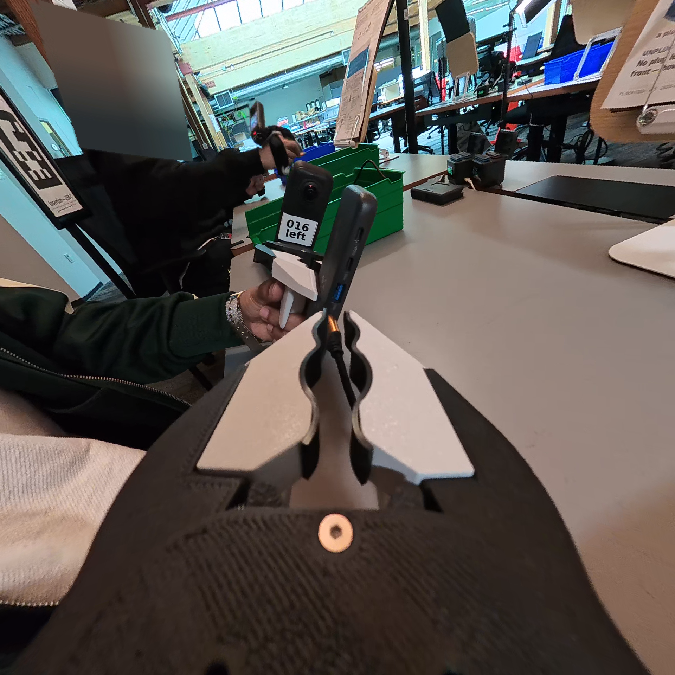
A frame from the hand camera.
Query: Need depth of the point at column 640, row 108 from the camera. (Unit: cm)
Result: Its depth is about 25.1 cm.
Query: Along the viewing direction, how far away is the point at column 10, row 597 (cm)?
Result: I'd estimate 16.4 cm.
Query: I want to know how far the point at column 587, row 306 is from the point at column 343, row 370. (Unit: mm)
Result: That's roughly 287 mm.
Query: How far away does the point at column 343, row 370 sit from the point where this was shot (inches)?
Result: 6.0 in, roughly.
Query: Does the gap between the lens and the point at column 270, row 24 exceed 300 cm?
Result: yes
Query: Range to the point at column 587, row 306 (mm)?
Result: Roughly 285 mm.
